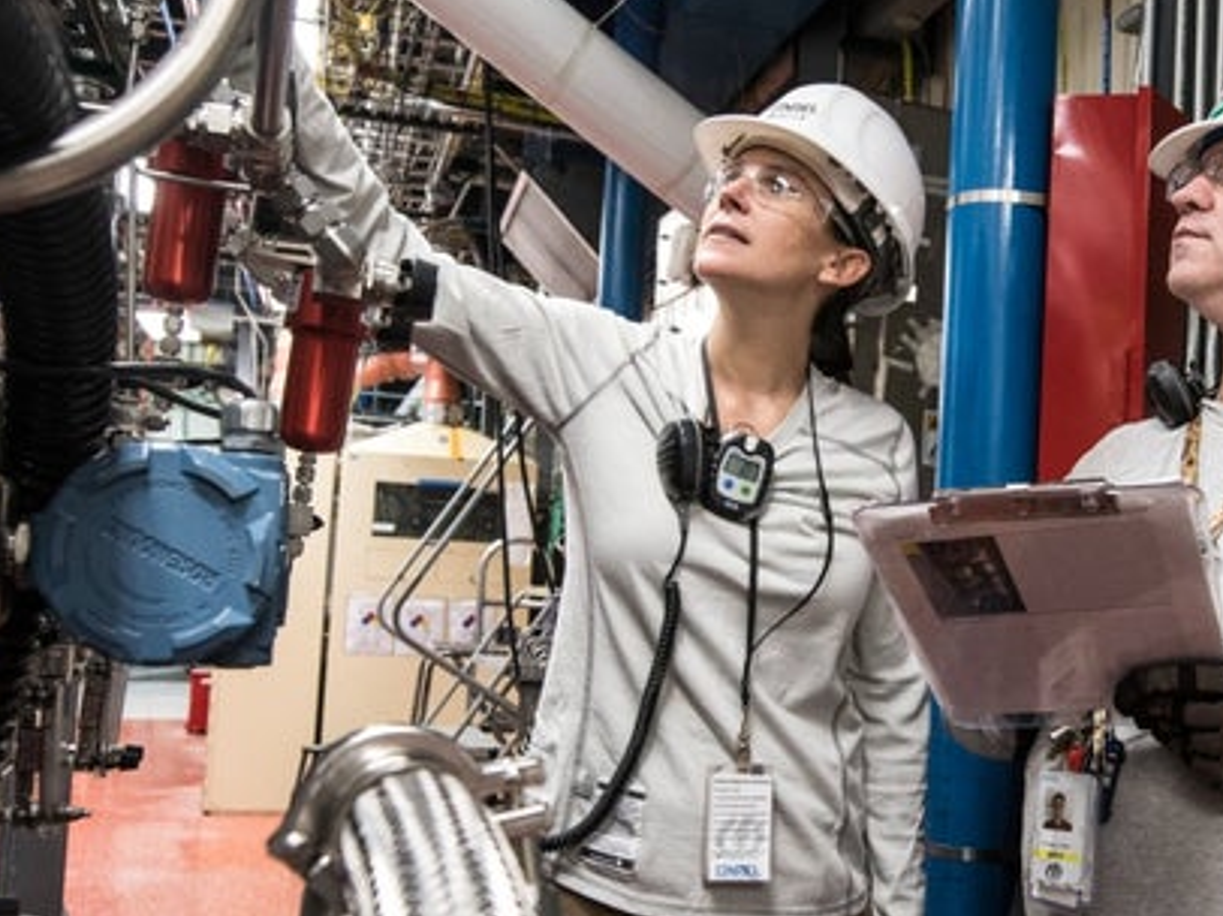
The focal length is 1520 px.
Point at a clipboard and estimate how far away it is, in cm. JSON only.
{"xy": [1046, 589], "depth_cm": 117.0}
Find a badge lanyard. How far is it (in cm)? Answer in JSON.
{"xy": [1091, 739], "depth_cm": 128.3}
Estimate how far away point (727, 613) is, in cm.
151.3
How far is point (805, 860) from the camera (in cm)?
146.5
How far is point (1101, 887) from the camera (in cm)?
125.5
